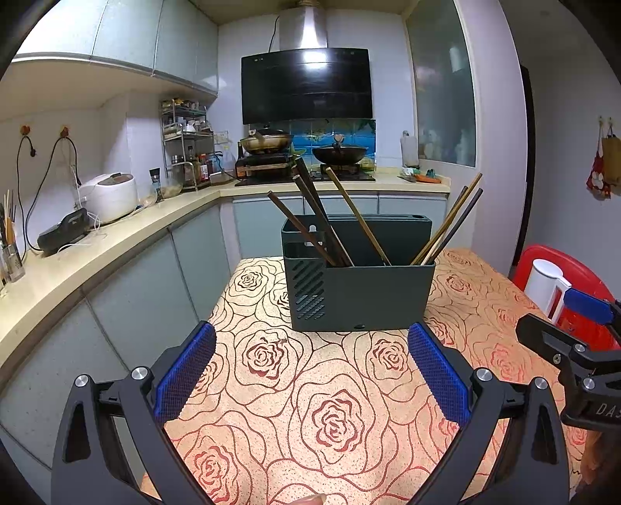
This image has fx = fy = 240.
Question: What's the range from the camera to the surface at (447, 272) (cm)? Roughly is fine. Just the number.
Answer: 49

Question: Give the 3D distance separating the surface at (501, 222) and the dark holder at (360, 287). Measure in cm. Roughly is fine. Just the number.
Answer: 97

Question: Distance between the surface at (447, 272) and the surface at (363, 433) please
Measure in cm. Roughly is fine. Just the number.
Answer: 42

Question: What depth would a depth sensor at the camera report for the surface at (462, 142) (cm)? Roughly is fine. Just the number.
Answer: 86

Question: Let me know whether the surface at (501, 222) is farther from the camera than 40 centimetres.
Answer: Yes.

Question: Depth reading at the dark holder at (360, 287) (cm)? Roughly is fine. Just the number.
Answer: 32

